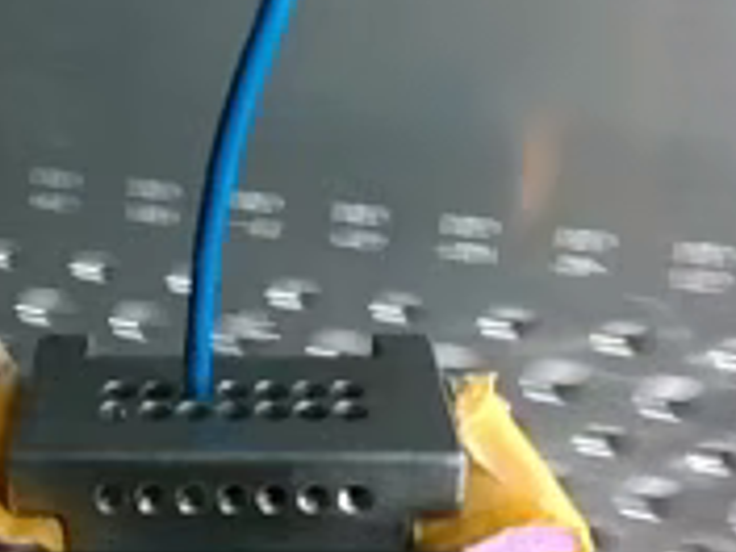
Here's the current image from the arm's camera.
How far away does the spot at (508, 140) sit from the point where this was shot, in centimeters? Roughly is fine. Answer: 23 cm
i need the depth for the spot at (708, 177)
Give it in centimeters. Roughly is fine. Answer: 22 cm
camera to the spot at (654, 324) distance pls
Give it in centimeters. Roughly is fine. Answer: 23 cm
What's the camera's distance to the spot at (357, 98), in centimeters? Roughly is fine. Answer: 23 cm
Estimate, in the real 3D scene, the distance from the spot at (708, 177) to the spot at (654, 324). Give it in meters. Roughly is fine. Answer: 0.03 m
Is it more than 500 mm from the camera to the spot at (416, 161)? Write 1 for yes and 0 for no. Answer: 0
